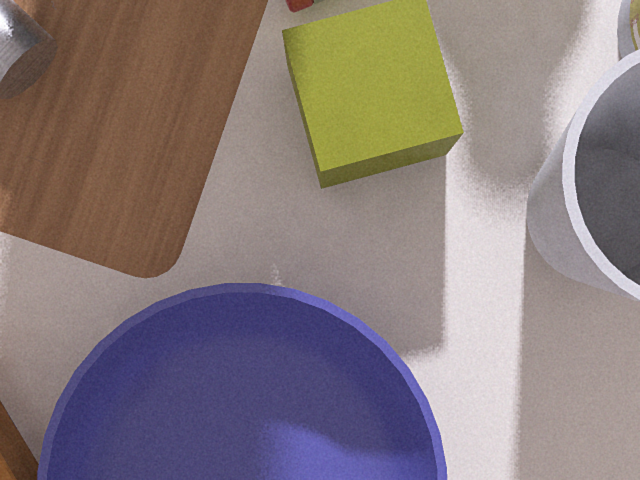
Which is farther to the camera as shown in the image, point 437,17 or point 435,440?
point 437,17

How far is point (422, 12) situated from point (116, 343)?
0.458 feet

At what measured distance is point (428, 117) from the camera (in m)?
0.32

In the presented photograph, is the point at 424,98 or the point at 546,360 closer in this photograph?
the point at 424,98

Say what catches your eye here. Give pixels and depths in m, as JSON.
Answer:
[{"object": "block", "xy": [372, 90], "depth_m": 0.315}]

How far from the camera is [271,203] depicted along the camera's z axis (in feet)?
1.18

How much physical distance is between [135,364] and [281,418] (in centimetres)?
5.2

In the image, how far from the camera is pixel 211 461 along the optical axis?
34.8 cm

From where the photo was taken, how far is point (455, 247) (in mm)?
357

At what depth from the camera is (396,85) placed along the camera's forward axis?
1.035 ft

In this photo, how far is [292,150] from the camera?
360mm

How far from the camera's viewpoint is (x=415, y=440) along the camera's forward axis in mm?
331

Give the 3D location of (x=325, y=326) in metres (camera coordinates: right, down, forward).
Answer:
(0.002, 0.028, 0.333)

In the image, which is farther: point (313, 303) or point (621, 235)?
point (621, 235)

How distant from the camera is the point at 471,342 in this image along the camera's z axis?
1.164ft

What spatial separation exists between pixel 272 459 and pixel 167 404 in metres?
0.04

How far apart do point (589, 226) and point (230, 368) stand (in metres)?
0.13

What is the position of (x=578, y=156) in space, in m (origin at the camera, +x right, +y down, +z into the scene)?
(0.088, -0.029, 0.355)
